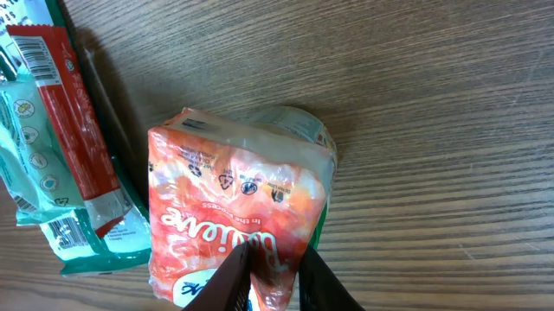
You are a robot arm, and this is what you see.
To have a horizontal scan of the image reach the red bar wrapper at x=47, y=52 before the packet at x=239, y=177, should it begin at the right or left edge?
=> left
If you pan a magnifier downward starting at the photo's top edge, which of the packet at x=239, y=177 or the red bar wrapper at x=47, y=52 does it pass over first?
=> the red bar wrapper
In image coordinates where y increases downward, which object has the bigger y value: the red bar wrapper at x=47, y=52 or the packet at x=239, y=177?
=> the packet
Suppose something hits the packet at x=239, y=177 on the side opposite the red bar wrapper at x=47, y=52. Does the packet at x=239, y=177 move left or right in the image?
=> left
